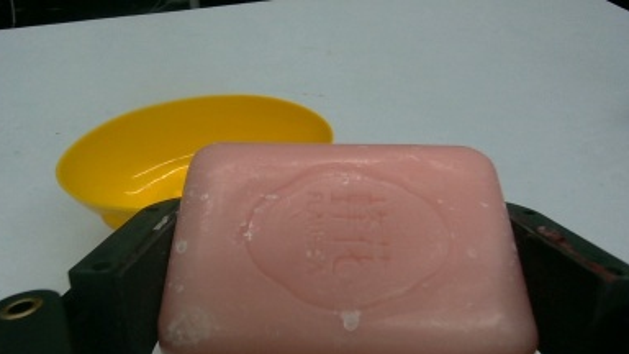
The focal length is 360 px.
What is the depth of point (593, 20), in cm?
42.5
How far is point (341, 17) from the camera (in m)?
0.386
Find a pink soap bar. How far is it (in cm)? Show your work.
Location: (344, 267)
Edges: (172, 255), (516, 260)
Apparent size = √((516 - 172)² + (260 - 255)²) = 344 px
True size ≈ 7.1 cm
Depth = focal length × true size / apparent size = 360 × 7.1 / 344 = 7.4 cm
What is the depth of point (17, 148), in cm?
23.7
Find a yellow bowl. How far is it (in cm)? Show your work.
Location: (123, 166)
Edges: (67, 191), (291, 102)
Apparent size = √((291 - 67)² + (191 - 102)²) = 241 px
True size ≈ 11.6 cm
Depth = focal length × true size / apparent size = 360 × 11.6 / 241 = 17.3 cm
